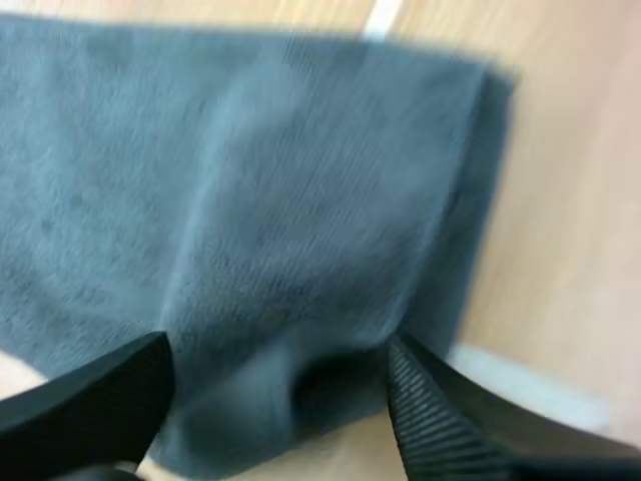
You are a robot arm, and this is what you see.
what depth is the surface at <27, 296> at
Measure in metres.
0.183 metres
Give me the direct distance from the towel @ <280, 179> to the surface at <61, 220>. Measure in metres.
0.119 metres
Q: distance between the surface at <158, 296> and the surface at <497, 151> in metres?
0.161 metres
So how far is the surface at <228, 224> from the surface at <211, 394> in metres?
0.065 metres
State how much farther from the camera the surface at <61, 220> is than the towel @ <280, 179>. Measure in metres.
0.034 metres
Depth estimate for the surface at <158, 296>, please. Measure in metres.
0.172 metres
